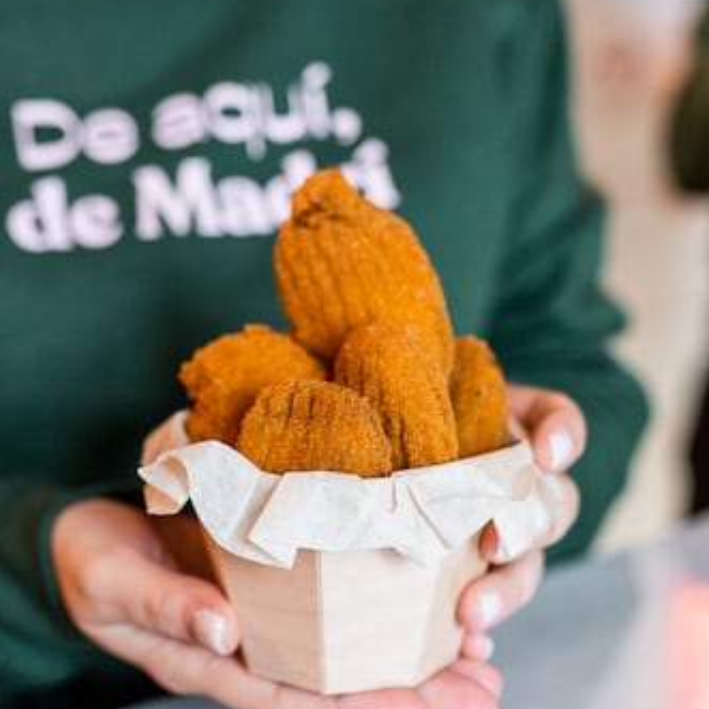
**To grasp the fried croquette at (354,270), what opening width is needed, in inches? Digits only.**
2.3

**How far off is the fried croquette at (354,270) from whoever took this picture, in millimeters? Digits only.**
650

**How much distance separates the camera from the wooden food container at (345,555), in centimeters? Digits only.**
61.4

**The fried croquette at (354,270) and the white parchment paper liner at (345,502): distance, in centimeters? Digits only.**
9.7

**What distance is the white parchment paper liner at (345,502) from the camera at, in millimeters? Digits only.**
598

